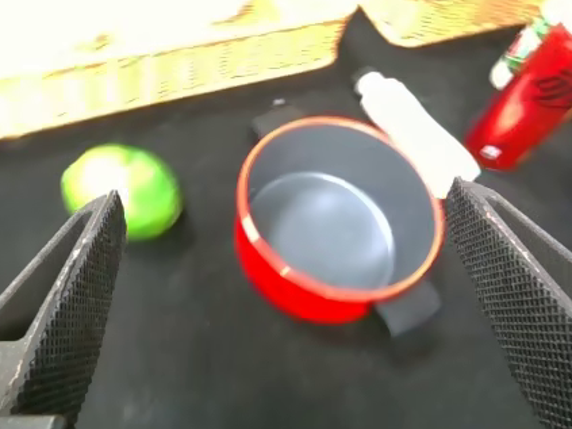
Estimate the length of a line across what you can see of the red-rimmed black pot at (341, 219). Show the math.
True size ≈ 15.2 cm
Edges: (248, 274), (410, 164)
Size in pixels = √((410 − 248)² + (274 − 164)²) = 196 px
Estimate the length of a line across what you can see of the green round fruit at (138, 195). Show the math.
True size ≈ 8.2 cm
Edges: (72, 164), (179, 214)
Size in pixels = √((179 − 72)² + (214 − 164)²) = 118 px
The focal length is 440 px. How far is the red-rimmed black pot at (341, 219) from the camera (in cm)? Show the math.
Distance from the camera = focal length × true size ÷ size in pixels = 440 × 15.2 ÷ 196 = 34.1 cm
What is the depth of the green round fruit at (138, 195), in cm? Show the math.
Distance from the camera = focal length × true size ÷ size in pixels = 440 × 8.2 ÷ 118 = 30.6 cm
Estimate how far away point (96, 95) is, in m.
0.375
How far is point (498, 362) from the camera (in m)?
0.331
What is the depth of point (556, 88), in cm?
33.4
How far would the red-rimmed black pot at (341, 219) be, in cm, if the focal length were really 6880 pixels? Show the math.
Distance from the camera = focal length × true size ÷ size in pixels = 6880 × 15.2 ÷ 196 = 533.6 cm
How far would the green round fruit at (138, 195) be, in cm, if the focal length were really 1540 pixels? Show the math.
Distance from the camera = focal length × true size ÷ size in pixels = 1540 × 8.2 ÷ 118 = 107.0 cm
